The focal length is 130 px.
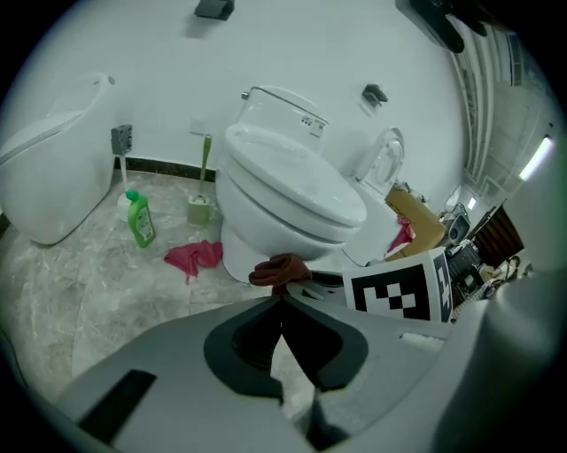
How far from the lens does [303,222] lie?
14.9 centimetres

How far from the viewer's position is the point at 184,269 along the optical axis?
0.399 metres

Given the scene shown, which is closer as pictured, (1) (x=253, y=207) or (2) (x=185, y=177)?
(1) (x=253, y=207)

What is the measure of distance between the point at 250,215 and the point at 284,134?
51.1 cm

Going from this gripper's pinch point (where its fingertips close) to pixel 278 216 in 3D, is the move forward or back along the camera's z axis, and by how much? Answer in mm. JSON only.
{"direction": "forward", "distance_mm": 43}

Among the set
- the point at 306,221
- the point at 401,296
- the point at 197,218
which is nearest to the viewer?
the point at 401,296

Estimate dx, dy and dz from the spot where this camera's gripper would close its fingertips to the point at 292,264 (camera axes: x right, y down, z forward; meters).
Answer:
(0.003, -0.004, 0.058)

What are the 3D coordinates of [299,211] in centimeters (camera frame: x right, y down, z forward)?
(1.6, -1.6, 14.4)

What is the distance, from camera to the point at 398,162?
2.891ft

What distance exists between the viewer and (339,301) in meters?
0.113

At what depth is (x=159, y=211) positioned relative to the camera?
51.3 cm

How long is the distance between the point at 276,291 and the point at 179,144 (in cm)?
99.4

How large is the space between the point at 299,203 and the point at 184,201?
2.498ft

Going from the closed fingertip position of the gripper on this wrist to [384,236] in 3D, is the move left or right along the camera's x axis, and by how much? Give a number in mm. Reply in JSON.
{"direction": "right", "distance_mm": 620}

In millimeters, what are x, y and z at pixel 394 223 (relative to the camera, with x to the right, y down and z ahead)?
(652, -17, 666)

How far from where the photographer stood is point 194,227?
0.549 m

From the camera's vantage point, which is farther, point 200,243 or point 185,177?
point 185,177

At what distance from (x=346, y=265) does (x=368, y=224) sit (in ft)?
1.050

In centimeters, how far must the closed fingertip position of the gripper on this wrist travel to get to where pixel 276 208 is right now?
8.5

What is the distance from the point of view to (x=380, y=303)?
72mm

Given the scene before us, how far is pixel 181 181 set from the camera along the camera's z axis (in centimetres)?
73.8

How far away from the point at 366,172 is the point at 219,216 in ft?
3.349

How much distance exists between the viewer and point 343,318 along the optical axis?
0.068 meters

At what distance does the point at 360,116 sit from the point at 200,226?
4.354 feet

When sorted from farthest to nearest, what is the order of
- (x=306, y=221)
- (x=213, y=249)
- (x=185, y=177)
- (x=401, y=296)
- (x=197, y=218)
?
1. (x=185, y=177)
2. (x=197, y=218)
3. (x=213, y=249)
4. (x=306, y=221)
5. (x=401, y=296)

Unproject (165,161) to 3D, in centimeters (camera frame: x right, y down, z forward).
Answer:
(-78.6, -42.9, 66.1)

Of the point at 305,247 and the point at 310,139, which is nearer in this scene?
the point at 305,247
